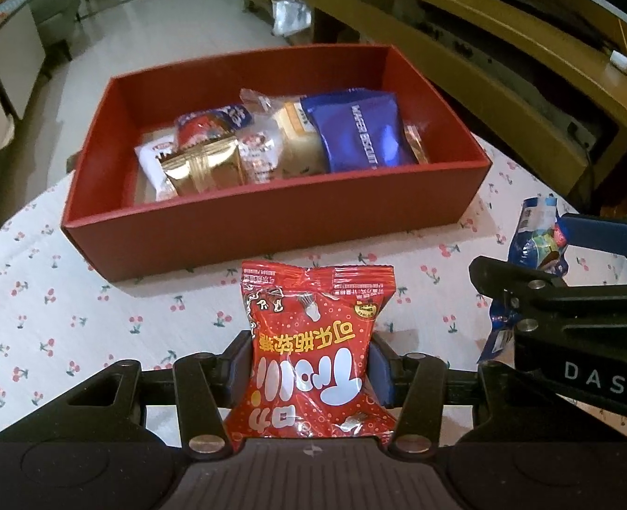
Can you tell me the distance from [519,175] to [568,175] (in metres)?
0.060

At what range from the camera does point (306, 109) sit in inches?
10.11

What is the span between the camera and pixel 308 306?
6.01 inches

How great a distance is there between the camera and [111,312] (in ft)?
0.713

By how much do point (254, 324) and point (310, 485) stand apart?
0.340 feet

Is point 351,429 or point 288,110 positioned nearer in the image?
point 351,429

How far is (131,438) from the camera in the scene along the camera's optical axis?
56 mm

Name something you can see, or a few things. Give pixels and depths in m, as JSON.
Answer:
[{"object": "red snack bag", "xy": [313, 347], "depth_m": 0.141}, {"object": "red box", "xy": [266, 225], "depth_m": 0.220}, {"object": "gold packet", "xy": [201, 169], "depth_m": 0.209}, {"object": "blue wafer biscuit pack", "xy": [360, 132], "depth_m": 0.248}]

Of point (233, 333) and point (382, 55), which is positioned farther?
point (382, 55)

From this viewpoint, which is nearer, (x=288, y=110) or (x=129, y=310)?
(x=129, y=310)

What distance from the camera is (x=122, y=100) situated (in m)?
0.281

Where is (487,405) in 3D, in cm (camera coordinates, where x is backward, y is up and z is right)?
(-7.3, -3.7, 4.3)

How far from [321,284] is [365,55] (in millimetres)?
273

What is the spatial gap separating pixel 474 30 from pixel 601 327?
0.517 metres

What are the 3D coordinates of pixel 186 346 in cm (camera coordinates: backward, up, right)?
(-20.9, -5.8, -8.2)

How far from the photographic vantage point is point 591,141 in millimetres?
293

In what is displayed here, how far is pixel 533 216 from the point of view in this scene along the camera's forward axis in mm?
144

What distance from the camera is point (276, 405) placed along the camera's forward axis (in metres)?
0.130
